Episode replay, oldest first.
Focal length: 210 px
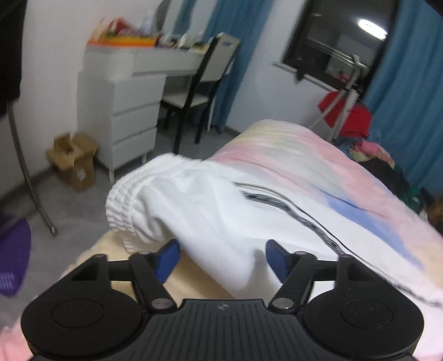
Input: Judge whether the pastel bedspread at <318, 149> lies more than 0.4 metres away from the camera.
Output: yep
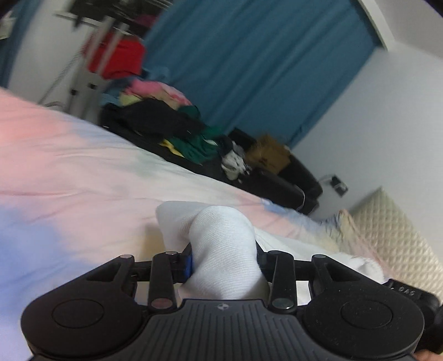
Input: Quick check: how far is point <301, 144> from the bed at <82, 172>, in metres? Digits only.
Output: 2.05
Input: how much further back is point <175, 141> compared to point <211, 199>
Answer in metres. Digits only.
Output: 0.48
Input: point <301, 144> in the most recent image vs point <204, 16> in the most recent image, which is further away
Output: point <301, 144> in the most recent image
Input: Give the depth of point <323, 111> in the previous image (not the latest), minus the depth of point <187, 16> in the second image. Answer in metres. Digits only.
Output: 0.34
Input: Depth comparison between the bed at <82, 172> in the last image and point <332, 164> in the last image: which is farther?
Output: point <332, 164> in the last image
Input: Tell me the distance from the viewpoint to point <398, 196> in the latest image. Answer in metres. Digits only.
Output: 1.11
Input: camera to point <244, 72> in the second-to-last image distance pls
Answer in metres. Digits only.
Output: 1.86
